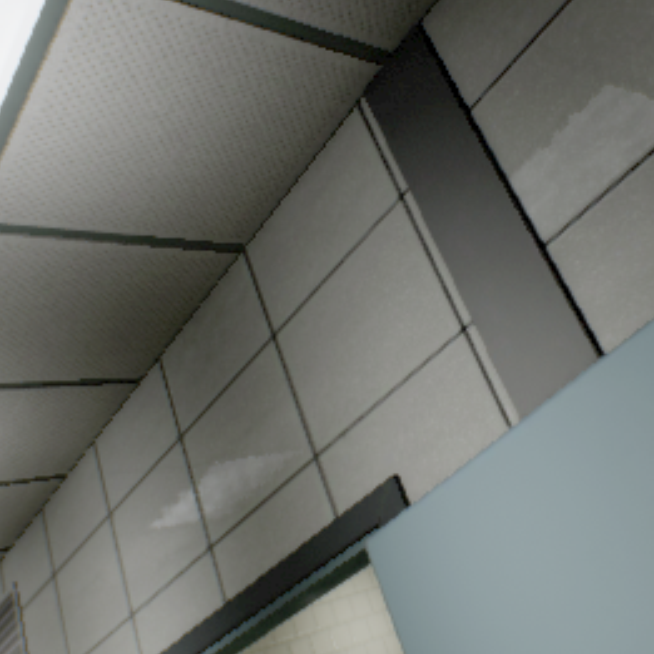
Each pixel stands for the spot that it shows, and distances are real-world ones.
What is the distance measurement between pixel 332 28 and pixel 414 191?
1.73 feet

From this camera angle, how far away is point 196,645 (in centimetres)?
338

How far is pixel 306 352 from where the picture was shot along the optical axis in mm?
2849

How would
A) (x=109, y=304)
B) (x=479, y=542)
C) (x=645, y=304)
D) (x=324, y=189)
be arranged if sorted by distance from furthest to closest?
(x=109, y=304)
(x=324, y=189)
(x=479, y=542)
(x=645, y=304)

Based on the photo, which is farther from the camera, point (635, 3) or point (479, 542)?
point (479, 542)

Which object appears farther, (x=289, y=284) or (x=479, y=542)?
(x=289, y=284)

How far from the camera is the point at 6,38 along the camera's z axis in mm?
2021

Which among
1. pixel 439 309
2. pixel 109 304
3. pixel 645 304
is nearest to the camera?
pixel 645 304

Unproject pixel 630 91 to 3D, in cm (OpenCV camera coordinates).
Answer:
(74, -57, 183)

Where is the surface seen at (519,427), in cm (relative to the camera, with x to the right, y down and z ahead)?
(47, 24, 189)

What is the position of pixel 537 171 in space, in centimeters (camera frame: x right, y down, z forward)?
(56, -41, 205)

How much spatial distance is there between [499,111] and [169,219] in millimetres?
1246

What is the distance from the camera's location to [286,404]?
294 centimetres

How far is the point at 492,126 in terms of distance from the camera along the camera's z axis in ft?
7.12

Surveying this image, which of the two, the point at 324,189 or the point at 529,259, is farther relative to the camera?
the point at 324,189

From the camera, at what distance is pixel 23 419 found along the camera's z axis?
3.77 meters

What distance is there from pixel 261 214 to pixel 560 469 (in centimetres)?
160

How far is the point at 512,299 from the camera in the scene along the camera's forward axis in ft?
6.82

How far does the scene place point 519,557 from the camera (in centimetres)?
192

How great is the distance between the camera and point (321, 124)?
265 cm

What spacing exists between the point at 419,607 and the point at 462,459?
16.4 inches

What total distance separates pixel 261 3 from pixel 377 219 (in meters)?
0.75

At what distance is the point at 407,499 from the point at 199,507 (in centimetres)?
127
